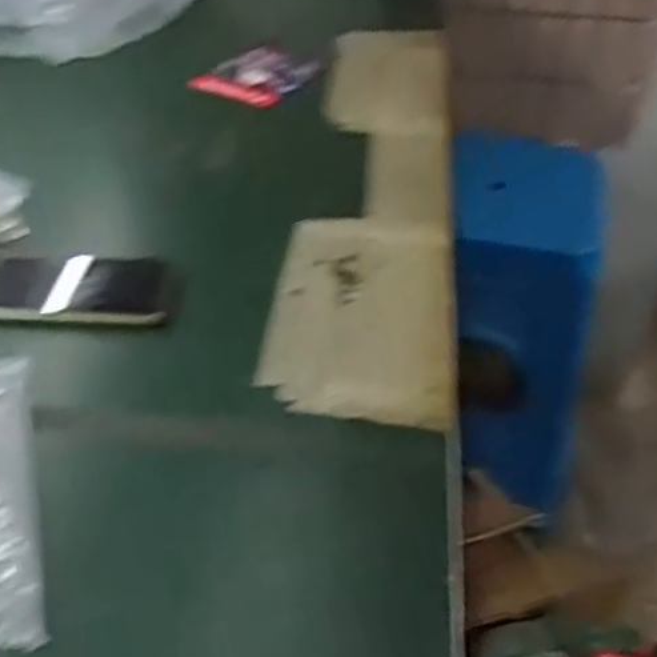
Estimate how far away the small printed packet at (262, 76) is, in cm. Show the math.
Endpoints: (187, 85), (320, 66)
Real span ≈ 14.7 cm
Span in pixels = √((320 − 187)² + (85 − 66)²) = 134 px
Focal length ≈ 880 px
Depth = focal length × real span ÷ span in pixels = 880 × 14.7 ÷ 134 = 96.5 cm
